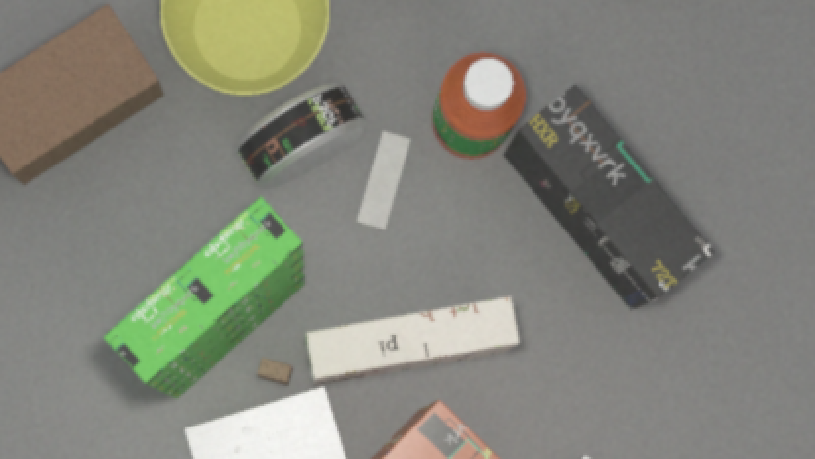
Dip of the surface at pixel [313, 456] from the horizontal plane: 0°
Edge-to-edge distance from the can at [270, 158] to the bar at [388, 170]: 0.8 in
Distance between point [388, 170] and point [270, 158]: 4.1 in
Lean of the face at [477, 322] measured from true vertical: 90°
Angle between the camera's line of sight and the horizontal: 81°
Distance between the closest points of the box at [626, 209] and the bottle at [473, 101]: 0.2 in
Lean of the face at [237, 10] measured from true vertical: 90°
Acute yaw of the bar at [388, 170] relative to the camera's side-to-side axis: 74°
